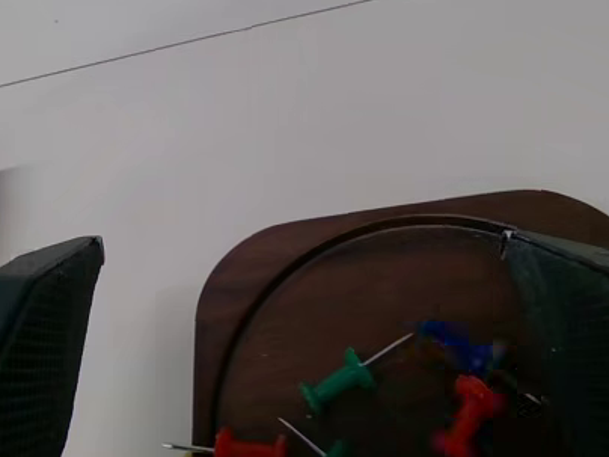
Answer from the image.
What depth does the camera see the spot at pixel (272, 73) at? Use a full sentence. The picture puts the spot at pixel (272, 73) at a depth of 7.9 inches.
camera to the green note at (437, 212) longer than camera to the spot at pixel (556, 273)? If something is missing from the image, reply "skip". skip
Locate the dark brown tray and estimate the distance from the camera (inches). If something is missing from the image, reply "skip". (267, 338), 5.5 inches
